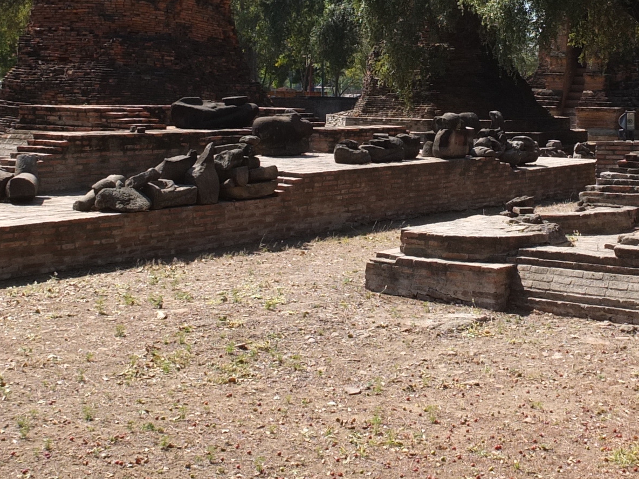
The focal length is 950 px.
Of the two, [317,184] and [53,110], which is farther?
[53,110]

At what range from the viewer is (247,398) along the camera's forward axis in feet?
16.4

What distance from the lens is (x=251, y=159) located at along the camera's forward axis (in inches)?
391

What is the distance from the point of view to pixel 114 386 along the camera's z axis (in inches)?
205

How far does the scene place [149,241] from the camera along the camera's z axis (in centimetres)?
903

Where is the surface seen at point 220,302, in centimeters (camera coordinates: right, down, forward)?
(-70, 43, 718)

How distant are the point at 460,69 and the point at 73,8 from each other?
8.10 meters

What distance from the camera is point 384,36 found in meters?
19.7

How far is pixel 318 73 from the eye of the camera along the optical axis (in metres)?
50.2

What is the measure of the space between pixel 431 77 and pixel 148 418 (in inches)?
648

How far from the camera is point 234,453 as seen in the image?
426 centimetres

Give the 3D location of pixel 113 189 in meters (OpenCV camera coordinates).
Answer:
(-1.85, -0.48, 9.02)

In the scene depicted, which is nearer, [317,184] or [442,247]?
[442,247]

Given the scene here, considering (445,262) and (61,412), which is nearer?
(61,412)

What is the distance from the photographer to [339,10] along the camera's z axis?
25468 millimetres

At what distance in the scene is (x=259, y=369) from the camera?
215 inches

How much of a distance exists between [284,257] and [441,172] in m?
4.00

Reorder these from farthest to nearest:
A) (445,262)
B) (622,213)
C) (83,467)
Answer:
1. (622,213)
2. (445,262)
3. (83,467)

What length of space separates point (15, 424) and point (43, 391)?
471 mm

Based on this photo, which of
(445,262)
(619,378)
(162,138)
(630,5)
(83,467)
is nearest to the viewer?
(83,467)

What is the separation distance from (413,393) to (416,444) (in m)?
0.74

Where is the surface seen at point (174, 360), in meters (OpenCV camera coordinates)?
(-0.79, 0.66, 5.65)

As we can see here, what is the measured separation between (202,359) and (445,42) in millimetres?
15676
